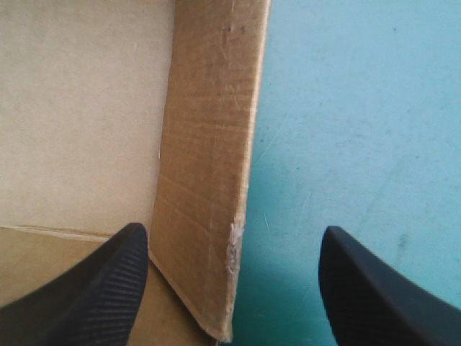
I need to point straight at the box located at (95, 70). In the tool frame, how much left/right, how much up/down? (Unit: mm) Go 93 millimeters left and 42 millimeters up.
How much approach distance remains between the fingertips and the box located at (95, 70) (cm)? Around 14.4 centimeters to go.
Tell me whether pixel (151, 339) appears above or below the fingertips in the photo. In the photo, pixel (151, 339) is below the fingertips.
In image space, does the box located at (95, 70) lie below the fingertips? No.
